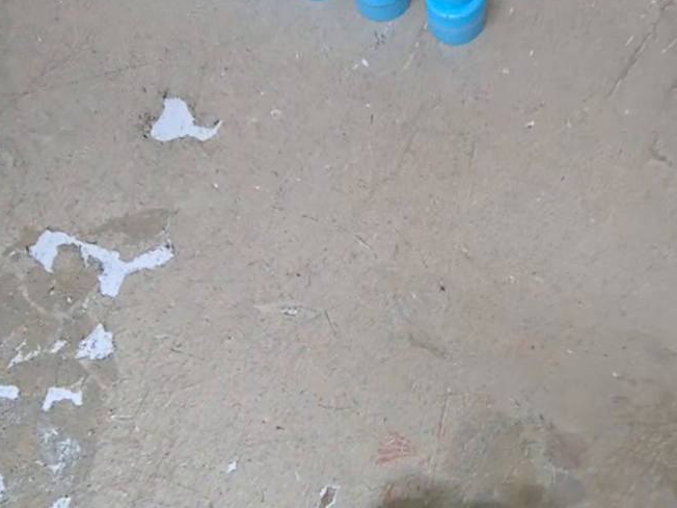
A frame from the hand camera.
[request] What's the distance to the surface at (x=384, y=62) from the camera position?
[reply] 0.320 m, roughly.
[request] Camera-to-surface at (x=615, y=154) range?
[reply] Roughly 0.280 m from the viewpoint.
[request] Measure the straight-line distance from the surface at (x=615, y=154) to the surface at (x=570, y=64).
[reply] Close to 0.044 m.
